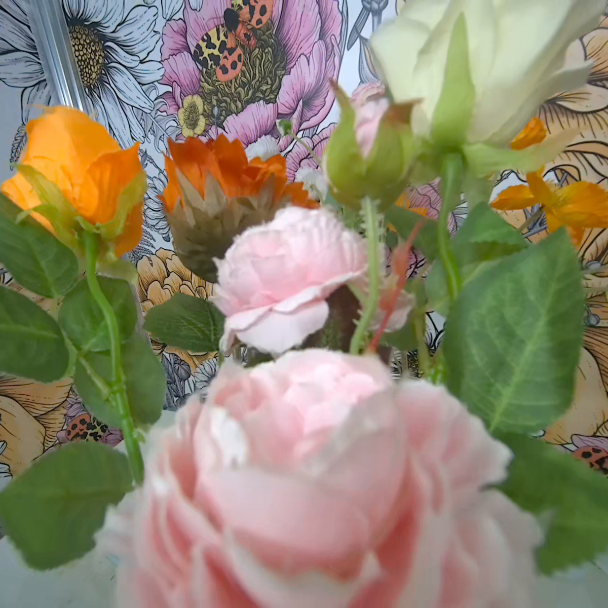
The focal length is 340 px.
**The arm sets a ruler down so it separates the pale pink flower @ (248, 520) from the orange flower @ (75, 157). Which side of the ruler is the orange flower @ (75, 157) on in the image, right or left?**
left

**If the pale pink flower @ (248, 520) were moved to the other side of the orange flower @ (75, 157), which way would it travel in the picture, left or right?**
left

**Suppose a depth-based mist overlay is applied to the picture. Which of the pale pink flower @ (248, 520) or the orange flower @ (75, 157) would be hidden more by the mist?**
the orange flower

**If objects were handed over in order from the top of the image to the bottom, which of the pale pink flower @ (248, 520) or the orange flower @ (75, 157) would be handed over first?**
the orange flower

